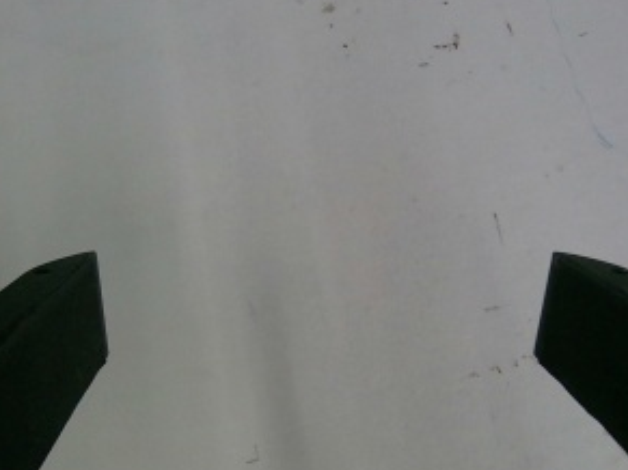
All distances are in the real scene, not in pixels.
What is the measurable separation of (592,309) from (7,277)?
0.733ft

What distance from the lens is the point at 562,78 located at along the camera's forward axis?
25.2 centimetres

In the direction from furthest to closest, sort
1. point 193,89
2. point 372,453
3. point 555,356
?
1. point 193,89
2. point 372,453
3. point 555,356

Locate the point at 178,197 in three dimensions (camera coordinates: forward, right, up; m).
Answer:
(0.219, -0.065, 0.018)

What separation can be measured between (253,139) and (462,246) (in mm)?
113

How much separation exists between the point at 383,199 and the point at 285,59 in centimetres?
8.6

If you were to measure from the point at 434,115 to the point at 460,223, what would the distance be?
0.06 m

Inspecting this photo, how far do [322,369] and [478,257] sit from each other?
9.1cm

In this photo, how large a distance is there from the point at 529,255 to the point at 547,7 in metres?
0.13

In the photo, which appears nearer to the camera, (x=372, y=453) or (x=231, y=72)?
(x=372, y=453)

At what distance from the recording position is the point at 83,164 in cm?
21.7

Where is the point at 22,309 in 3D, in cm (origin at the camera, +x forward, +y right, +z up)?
(6.9, -4.5, -1.1)

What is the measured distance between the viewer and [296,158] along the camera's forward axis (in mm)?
228

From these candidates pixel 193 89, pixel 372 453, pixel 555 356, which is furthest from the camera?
pixel 193 89

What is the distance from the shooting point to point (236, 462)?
0.658ft

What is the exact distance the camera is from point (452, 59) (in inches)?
9.72

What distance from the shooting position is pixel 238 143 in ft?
0.74

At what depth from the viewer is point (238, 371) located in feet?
0.68

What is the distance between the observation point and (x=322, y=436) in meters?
0.21

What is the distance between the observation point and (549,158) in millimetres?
243

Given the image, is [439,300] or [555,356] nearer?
[555,356]

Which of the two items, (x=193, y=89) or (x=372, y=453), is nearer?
(x=372, y=453)

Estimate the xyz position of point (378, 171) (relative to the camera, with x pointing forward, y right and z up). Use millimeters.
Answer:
(232, 31, 31)
